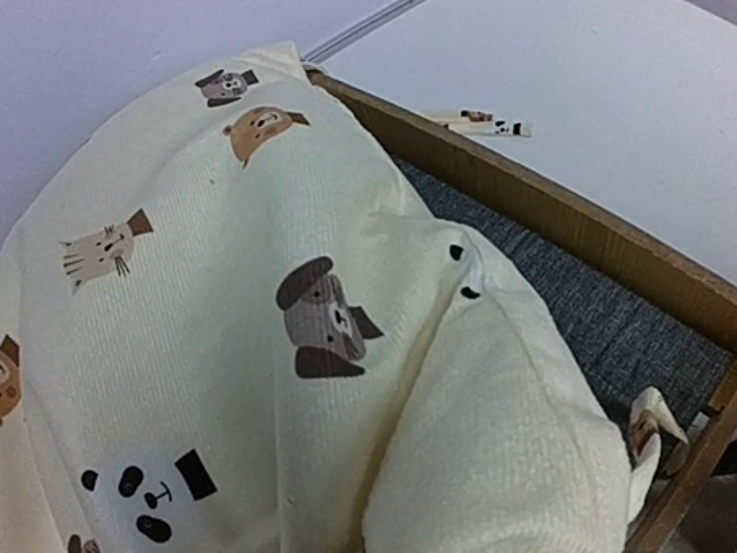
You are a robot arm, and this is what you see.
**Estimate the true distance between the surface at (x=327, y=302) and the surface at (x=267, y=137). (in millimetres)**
102

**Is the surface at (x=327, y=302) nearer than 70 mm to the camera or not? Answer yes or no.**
no

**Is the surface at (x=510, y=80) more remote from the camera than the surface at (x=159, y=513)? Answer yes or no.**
yes

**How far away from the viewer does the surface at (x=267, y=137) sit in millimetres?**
215

